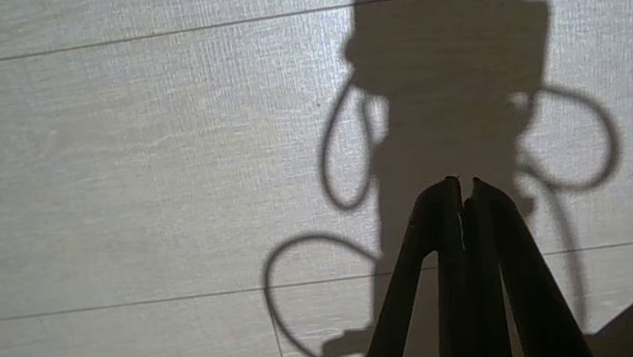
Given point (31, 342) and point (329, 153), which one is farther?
point (31, 342)

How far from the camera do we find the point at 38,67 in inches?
18.57

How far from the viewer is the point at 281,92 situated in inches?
17.64

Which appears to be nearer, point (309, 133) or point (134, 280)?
point (309, 133)

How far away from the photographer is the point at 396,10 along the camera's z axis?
0.419 m

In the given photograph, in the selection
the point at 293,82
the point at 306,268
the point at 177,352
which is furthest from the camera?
the point at 177,352

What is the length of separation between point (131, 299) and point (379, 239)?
0.673 feet

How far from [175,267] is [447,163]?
0.224 m

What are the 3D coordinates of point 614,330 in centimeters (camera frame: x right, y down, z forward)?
(23.4, 11.9, 46.2)

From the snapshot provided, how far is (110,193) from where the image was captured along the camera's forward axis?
49.3cm

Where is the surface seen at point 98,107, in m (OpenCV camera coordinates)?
(-0.151, -0.048, 0.473)

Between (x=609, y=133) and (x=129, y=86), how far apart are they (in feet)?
1.100

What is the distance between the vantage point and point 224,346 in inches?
20.50

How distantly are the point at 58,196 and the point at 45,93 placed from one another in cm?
7.7

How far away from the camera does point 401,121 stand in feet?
1.445

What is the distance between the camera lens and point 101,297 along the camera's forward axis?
52.3 centimetres

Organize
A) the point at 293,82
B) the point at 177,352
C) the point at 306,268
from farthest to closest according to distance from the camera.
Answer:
the point at 177,352, the point at 306,268, the point at 293,82

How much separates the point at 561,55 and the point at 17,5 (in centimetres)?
36.4

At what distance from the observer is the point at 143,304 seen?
1.704 feet

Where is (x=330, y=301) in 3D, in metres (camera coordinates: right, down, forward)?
(0.012, 0.096, 0.491)

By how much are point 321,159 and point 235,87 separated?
7.6cm

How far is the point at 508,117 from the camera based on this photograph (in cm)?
42.8
